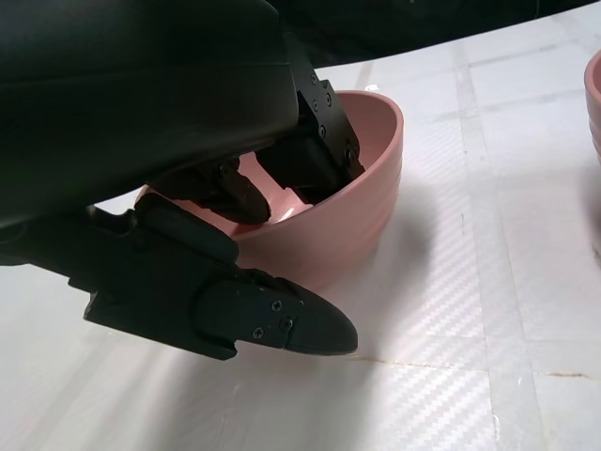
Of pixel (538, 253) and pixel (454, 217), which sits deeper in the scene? pixel (454, 217)
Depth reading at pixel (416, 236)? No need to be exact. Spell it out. seven inches
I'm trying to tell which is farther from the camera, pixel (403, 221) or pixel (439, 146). pixel (439, 146)
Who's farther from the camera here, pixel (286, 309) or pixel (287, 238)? pixel (287, 238)
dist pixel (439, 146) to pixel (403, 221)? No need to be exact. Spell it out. three inches
